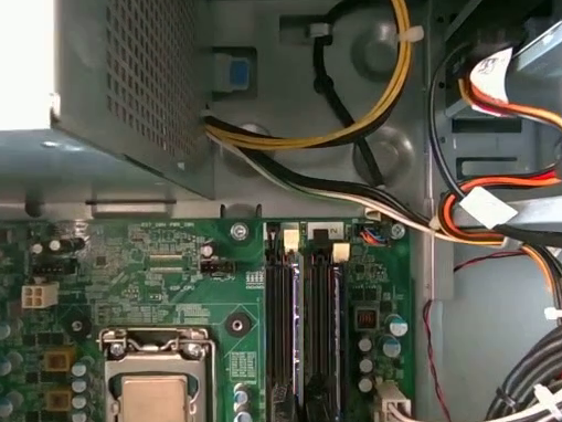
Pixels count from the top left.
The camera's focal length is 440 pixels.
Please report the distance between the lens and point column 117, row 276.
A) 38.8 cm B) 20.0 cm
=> B)
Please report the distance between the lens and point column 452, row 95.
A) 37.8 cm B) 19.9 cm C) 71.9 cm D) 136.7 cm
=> B)
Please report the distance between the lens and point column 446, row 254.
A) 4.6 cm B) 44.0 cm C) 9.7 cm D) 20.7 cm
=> D)
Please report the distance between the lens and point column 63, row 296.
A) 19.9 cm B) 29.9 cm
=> A)
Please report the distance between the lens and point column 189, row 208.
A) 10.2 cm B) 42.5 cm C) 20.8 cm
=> C)
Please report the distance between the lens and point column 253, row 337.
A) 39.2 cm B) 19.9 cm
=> B)
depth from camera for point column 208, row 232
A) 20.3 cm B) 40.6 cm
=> A)
